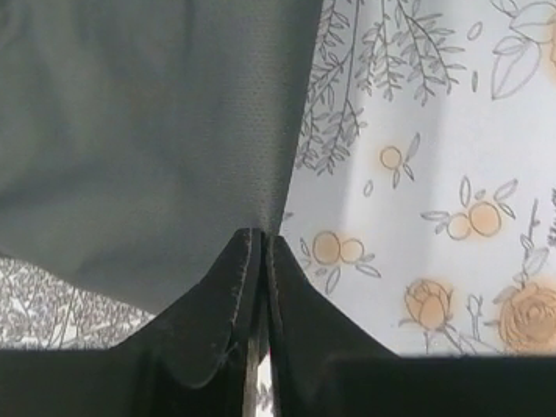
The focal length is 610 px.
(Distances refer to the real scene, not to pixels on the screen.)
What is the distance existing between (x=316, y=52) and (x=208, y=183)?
67 mm

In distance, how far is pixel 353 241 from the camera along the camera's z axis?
24.0 centimetres

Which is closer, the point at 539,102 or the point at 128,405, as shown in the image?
the point at 128,405

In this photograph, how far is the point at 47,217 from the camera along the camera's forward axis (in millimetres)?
244

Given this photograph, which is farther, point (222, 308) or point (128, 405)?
point (222, 308)

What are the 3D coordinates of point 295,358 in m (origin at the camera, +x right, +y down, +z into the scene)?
(0.002, 0.018, 0.075)

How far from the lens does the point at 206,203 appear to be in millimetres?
228

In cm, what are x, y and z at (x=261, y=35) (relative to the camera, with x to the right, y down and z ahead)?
(-0.6, -5.9, 20.7)

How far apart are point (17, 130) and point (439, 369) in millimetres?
243

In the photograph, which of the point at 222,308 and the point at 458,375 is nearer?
the point at 458,375

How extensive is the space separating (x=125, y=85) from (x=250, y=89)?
5.8 centimetres

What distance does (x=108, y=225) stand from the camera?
240mm

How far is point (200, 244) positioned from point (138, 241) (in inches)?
1.03

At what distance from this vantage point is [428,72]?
0.762ft

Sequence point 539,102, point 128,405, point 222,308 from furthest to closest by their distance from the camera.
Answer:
point 539,102, point 222,308, point 128,405

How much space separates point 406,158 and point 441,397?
20.9 centimetres

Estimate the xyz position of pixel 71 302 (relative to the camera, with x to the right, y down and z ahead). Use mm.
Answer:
(-87, 39, 258)

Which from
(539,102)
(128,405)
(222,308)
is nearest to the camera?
(128,405)

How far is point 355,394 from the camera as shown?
32mm

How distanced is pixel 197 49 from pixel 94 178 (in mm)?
66

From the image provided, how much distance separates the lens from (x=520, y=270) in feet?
0.763

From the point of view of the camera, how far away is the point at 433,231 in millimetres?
236

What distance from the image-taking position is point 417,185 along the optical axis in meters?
0.236
